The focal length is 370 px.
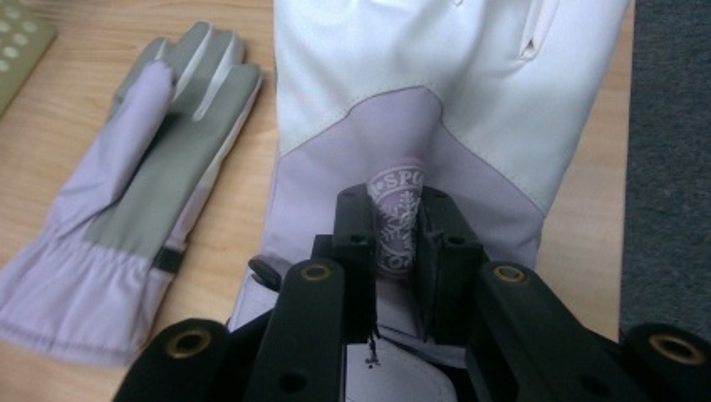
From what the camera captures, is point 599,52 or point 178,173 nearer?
point 599,52

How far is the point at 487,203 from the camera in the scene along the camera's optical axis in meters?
0.10

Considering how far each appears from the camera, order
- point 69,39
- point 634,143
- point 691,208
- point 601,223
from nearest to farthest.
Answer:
1. point 601,223
2. point 69,39
3. point 691,208
4. point 634,143

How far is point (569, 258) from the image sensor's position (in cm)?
19.7

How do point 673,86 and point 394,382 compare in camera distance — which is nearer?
point 394,382

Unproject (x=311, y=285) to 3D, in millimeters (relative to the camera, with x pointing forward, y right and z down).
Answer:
(67, -8, 16)

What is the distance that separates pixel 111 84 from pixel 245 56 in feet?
0.42

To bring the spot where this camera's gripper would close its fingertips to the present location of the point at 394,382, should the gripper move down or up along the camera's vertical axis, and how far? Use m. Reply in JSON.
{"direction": "down", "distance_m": 0.036}

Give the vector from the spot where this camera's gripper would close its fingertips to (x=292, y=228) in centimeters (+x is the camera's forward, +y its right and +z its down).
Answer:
(1.6, -3.1, 0.3)

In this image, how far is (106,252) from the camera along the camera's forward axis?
0.22 meters

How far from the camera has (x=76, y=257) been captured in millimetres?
223

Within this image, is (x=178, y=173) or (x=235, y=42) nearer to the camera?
(x=178, y=173)

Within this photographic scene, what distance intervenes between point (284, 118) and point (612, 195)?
0.19 meters

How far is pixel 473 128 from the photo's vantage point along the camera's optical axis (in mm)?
103

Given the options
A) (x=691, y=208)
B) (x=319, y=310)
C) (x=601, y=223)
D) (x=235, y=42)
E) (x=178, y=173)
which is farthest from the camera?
(x=691, y=208)

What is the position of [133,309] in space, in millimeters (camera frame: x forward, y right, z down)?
(210, -129, 63)

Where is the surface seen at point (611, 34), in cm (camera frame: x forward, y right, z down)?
(9.6, 6.8, -4.4)

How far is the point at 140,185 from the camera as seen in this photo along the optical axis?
233 millimetres

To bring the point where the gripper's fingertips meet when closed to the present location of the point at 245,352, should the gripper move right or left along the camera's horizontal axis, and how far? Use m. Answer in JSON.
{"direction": "left", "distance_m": 0.027}

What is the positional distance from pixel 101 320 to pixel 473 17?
23.7 centimetres

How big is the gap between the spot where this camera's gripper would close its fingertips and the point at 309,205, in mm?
27

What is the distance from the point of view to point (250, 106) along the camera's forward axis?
0.875ft

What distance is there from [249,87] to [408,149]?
19.8cm

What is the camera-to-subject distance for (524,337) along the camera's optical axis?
5.4 centimetres

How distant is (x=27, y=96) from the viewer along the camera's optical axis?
33.6 centimetres

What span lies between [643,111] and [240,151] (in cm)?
93.6
